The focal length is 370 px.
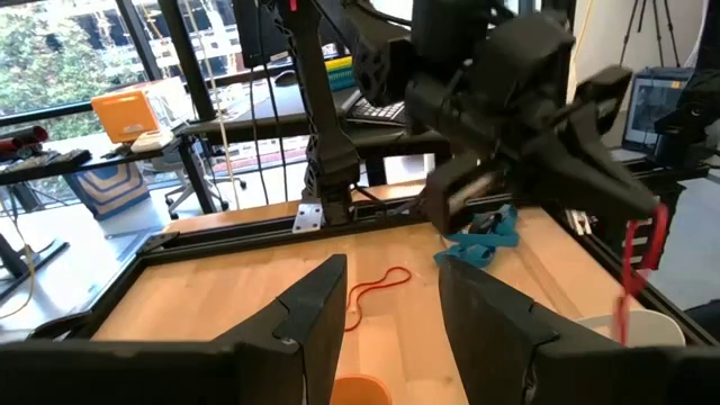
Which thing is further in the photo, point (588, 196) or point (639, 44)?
point (639, 44)

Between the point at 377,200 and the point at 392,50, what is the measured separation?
0.386m

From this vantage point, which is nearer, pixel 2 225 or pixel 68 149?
pixel 68 149

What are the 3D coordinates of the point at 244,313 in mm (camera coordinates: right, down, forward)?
(-164, 148, 503)

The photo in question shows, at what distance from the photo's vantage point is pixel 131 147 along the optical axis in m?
1.806

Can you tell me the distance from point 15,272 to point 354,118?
278.2 cm

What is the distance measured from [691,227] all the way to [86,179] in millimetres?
4098

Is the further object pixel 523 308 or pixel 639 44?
pixel 639 44

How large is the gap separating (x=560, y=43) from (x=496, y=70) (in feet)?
0.128

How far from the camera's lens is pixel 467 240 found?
526 mm

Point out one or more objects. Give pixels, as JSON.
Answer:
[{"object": "red rubber band", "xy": [632, 261]}]

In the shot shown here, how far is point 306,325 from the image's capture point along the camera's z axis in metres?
0.063

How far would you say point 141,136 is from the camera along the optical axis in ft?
6.165

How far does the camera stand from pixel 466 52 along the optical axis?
0.277 meters

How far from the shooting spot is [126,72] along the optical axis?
3010 mm

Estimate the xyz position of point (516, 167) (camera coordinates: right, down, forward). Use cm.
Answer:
(10.3, -2.6, 24.4)

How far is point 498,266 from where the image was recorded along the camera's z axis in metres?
0.507

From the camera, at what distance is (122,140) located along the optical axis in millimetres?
1915
